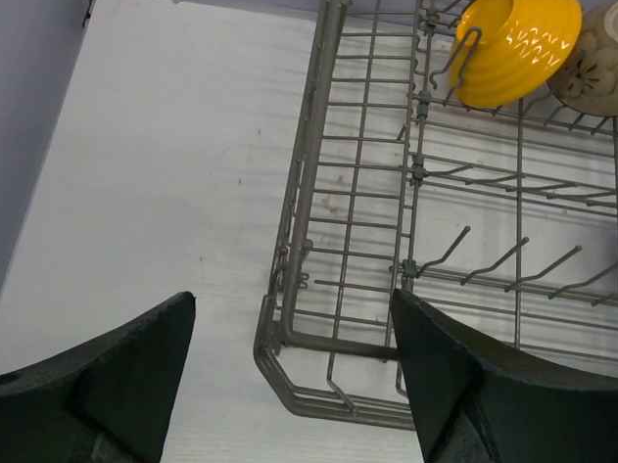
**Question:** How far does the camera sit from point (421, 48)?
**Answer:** approx. 44.8 cm

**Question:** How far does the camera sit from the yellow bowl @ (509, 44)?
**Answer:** approx. 32.2 cm

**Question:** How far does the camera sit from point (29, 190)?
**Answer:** approx. 39.0 cm

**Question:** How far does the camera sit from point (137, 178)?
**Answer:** approx. 38.9 cm

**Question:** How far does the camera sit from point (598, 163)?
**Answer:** approx. 42.7 cm

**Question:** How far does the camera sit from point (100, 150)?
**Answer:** approx. 39.3 cm

